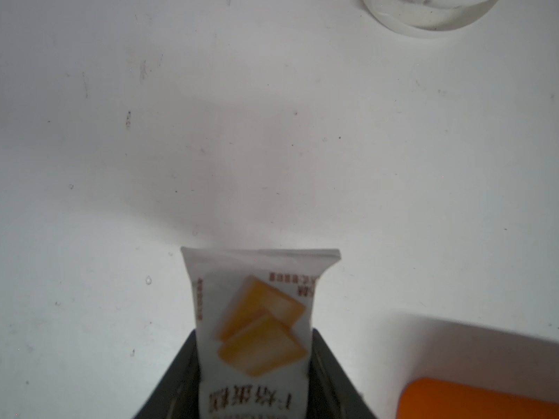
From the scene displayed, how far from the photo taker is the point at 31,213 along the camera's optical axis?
0.480 ft

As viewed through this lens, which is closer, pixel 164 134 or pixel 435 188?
pixel 164 134

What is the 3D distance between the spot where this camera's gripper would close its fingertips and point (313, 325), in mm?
90

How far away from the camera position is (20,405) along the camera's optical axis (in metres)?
0.144

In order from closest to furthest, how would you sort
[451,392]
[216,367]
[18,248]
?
1. [216,367]
2. [18,248]
3. [451,392]

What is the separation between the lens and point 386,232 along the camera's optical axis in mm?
183

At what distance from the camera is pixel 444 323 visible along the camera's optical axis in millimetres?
187

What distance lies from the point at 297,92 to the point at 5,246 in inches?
9.07

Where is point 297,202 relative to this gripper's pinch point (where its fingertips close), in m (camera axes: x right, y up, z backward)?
(0.022, 0.054, -0.078)

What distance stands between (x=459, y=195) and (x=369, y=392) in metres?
0.151

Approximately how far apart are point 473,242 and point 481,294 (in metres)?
0.036

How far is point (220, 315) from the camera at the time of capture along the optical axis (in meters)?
0.075

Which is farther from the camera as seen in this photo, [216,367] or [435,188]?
[435,188]

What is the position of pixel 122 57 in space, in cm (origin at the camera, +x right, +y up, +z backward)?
(-11.5, 10.4, -16.0)

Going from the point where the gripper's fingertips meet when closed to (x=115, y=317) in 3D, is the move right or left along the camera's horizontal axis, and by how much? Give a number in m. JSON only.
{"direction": "left", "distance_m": 0.103}

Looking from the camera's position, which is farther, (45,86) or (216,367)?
(45,86)

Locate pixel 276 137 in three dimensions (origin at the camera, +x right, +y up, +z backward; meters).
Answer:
(-0.003, 0.050, -0.173)

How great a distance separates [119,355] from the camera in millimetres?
152

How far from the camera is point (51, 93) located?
15.2 centimetres

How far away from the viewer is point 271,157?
0.565 ft

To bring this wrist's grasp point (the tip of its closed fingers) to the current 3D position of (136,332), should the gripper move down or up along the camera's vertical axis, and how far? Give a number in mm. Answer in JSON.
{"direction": "down", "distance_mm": 30}

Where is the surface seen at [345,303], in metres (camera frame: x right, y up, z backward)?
(0.046, -0.064, -0.177)

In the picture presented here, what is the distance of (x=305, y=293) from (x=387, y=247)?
12.7 centimetres

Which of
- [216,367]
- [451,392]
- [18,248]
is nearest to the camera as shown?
[216,367]

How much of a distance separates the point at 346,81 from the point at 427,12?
63 mm

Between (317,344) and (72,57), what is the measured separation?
0.762 ft

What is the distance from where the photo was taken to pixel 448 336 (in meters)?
0.188
